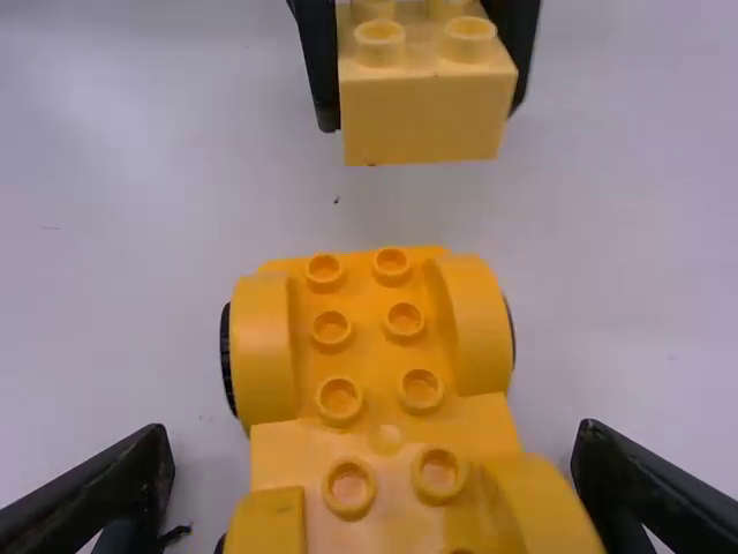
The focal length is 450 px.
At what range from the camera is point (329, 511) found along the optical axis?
7.7 cm

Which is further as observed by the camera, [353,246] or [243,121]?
[243,121]

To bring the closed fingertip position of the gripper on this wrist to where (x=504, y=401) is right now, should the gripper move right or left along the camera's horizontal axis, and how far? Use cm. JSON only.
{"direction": "right", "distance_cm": 2.6}

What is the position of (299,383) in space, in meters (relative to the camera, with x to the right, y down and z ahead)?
(-0.014, 0.020, 0.090)

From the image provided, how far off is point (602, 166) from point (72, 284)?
18.6 centimetres

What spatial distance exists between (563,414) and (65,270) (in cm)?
14.6

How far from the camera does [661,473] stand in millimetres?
68

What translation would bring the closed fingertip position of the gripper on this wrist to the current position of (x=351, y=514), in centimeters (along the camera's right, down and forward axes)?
(-0.4, 0.4, -1.9)

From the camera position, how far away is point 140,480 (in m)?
0.08

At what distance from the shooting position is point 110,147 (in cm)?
17.2

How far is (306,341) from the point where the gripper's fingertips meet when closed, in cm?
2.7

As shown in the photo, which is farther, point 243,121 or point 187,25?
point 187,25

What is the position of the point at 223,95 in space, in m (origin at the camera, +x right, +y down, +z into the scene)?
(-0.064, -0.081, 0.195)

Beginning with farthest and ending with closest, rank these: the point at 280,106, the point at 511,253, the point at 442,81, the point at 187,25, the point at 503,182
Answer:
the point at 187,25 > the point at 280,106 > the point at 503,182 > the point at 511,253 > the point at 442,81

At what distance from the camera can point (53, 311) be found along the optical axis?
0.13 m

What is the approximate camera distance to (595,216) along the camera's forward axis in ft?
0.51

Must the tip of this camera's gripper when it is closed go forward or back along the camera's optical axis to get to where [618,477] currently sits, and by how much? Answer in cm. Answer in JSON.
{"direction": "back", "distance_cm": 1.8}

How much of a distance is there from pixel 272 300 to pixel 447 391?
1.54 inches

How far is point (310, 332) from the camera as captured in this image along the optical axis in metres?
0.10

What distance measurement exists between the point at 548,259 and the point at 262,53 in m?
0.17

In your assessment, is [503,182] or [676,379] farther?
[503,182]

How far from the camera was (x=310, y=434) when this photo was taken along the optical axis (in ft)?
0.28

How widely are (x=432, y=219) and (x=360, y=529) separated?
0.331ft

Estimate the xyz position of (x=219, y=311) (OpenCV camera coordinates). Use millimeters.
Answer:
(-43, 8, 128)

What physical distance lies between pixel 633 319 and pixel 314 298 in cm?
9.3

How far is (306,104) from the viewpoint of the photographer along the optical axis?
19.2 cm

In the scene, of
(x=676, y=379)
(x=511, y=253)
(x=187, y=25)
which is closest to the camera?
(x=676, y=379)
